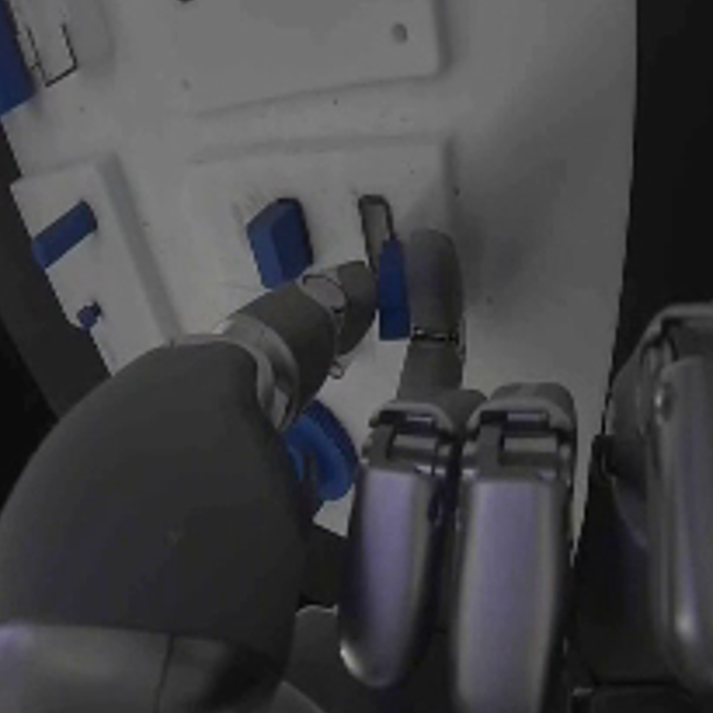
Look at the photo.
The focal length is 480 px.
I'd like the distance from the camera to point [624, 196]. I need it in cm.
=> The depth is 11.2 centimeters.
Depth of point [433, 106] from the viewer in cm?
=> About 12.7 centimeters from the camera.
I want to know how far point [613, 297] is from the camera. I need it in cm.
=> Somewhere near 12.8 centimeters.
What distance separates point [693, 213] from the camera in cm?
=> It's about 10.6 centimeters away.
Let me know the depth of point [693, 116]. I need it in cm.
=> 9.4 centimeters from the camera.
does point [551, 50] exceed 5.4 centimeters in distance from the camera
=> Yes
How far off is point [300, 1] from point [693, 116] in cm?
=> 10.7 centimeters or so.
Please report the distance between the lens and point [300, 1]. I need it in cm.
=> The camera is 12.0 centimeters from point [300, 1].
